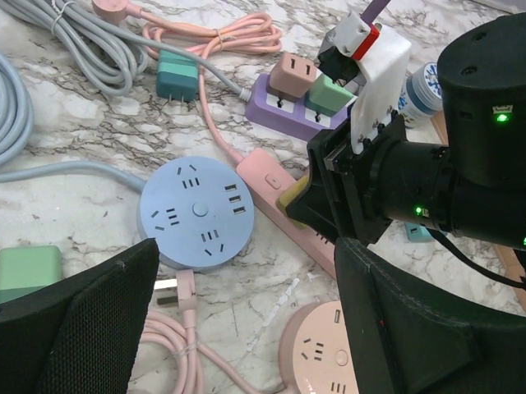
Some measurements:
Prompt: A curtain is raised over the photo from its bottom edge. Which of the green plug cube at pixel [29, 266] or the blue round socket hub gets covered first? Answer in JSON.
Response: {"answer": "the green plug cube"}

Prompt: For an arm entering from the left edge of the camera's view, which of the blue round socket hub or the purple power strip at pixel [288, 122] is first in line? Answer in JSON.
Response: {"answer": "the blue round socket hub"}

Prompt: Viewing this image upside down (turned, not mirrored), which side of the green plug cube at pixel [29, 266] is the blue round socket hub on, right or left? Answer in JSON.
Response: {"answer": "left"}

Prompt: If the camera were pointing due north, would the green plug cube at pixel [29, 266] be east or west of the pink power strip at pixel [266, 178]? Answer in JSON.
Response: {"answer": "west"}

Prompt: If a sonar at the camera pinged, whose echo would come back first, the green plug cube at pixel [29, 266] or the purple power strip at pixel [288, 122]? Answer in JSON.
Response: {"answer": "the green plug cube"}

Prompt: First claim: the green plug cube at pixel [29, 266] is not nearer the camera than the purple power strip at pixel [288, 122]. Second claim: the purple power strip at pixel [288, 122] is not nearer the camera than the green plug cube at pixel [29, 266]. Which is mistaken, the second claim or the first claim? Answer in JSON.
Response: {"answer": "the first claim"}

